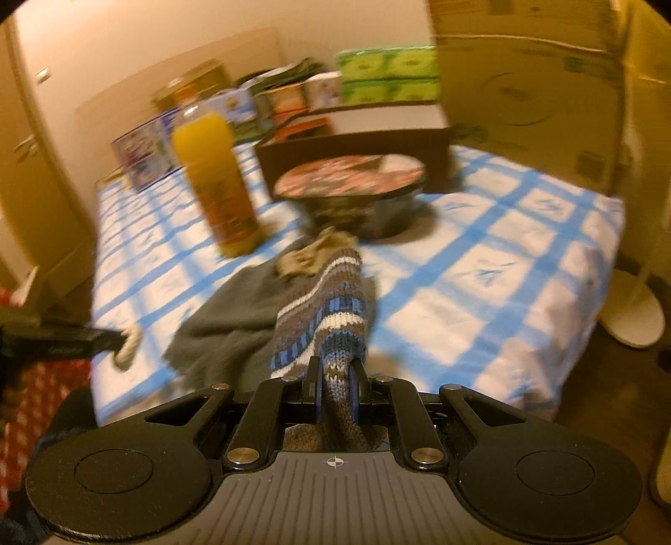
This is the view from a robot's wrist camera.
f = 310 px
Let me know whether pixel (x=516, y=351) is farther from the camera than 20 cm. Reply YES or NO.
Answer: YES
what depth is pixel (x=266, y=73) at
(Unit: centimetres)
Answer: 140.1 cm
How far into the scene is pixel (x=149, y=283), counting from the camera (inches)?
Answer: 18.7 in
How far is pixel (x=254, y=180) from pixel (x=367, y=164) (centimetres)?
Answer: 36.7 cm
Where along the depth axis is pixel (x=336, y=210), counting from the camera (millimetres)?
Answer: 405 mm
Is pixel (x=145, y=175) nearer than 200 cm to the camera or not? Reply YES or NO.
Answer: YES
